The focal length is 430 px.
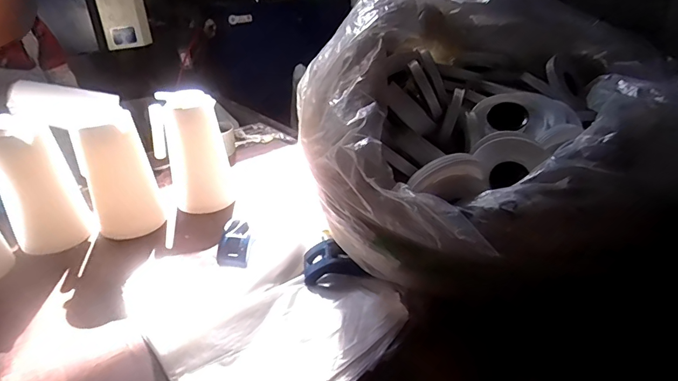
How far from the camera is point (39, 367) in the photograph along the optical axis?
0.595 m

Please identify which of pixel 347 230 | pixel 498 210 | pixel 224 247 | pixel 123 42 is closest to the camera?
pixel 498 210

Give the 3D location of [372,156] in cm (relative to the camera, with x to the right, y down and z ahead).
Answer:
(4.5, -4.5, 57.3)

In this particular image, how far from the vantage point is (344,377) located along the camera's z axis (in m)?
0.554

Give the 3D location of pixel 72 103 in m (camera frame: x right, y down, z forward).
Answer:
(-0.726, -0.239, 1.184)

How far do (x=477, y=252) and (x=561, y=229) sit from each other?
11.7 centimetres

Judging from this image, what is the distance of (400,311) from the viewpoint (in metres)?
0.631

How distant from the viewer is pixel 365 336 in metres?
0.602

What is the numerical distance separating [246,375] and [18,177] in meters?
0.576

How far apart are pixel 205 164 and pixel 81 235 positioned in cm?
27.3

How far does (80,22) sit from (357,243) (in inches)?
77.59

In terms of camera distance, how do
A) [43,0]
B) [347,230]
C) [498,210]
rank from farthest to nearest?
[43,0]
[347,230]
[498,210]

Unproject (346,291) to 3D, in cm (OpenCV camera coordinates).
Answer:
(1.3, 16.3, 69.4)

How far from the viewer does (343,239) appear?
2.102ft

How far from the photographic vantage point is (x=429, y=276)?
602 mm

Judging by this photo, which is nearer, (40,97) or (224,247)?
(224,247)

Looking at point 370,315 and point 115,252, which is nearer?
point 370,315

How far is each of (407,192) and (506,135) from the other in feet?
0.736

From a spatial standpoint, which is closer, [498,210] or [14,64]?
[498,210]

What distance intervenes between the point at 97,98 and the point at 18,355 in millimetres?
821

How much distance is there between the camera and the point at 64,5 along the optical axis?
6.261 feet

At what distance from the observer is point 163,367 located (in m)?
0.565

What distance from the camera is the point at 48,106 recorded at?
1141mm
